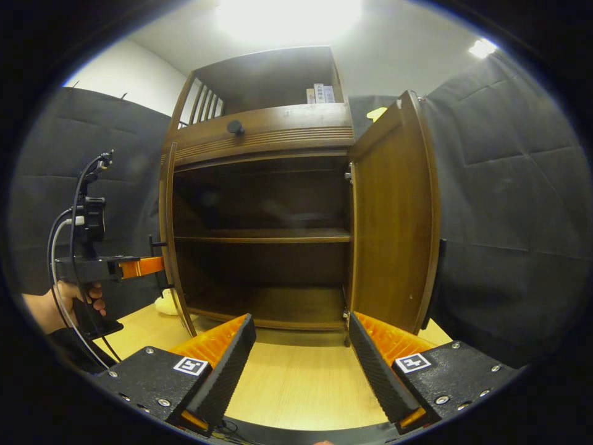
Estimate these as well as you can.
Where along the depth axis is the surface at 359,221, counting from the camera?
40.3 centimetres
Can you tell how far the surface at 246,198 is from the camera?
82.4 centimetres
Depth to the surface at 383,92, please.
108.9 centimetres
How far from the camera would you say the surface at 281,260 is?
84.5 centimetres
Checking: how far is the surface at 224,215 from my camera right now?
82.5 centimetres
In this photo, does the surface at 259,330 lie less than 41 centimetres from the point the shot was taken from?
nope
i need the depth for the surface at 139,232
97.6 centimetres
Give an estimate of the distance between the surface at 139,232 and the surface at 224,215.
70.6 centimetres
